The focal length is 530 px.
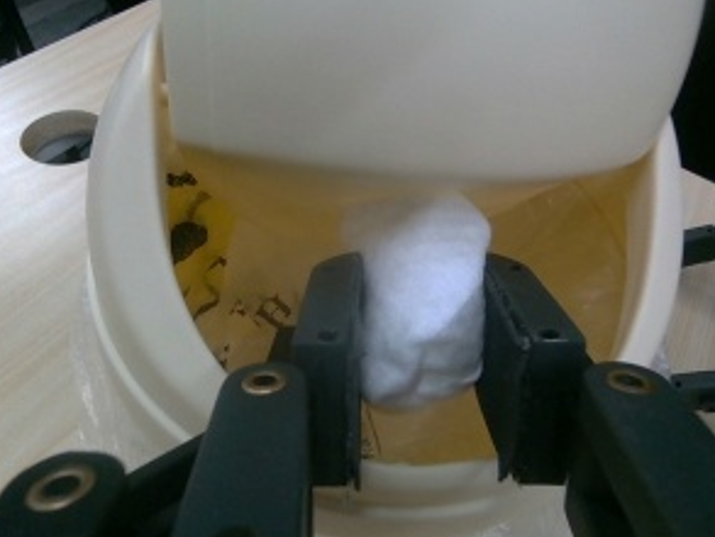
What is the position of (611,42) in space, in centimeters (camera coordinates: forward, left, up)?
(8.5, -4.2, 3.7)

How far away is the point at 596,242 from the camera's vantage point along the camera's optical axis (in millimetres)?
139

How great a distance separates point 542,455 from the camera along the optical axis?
0.08m

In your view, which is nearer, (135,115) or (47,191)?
(135,115)

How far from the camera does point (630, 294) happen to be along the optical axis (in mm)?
112

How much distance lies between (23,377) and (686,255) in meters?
0.35

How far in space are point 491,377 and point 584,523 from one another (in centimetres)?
2.5

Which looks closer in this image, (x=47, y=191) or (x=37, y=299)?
(x=37, y=299)

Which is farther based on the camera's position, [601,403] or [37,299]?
[37,299]

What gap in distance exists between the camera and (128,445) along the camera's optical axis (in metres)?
0.22

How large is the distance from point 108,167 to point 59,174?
0.27 metres

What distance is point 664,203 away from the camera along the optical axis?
11.0 cm

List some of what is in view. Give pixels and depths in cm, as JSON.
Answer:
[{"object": "tilted swing lid", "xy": [423, 57], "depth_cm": 8.2}, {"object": "white fluffy wad", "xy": [420, 306], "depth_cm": 8.9}]

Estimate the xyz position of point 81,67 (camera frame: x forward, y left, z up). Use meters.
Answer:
(0.371, 0.193, 0.141)

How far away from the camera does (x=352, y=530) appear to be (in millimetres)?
81

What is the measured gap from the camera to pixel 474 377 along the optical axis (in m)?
0.09

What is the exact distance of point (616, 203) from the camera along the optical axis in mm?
130

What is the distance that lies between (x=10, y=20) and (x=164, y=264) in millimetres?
971
